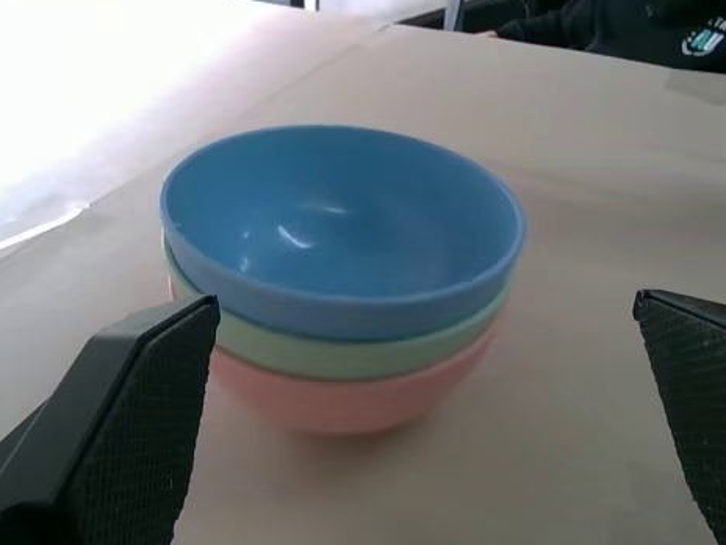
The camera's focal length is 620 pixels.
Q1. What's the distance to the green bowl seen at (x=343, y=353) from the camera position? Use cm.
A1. Around 19.0 centimetres

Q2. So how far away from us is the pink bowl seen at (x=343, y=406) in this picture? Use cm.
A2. Around 20.5 centimetres

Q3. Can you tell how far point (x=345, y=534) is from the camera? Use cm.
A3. Around 20.8 centimetres

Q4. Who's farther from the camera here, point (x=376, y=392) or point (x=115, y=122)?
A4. Point (x=115, y=122)

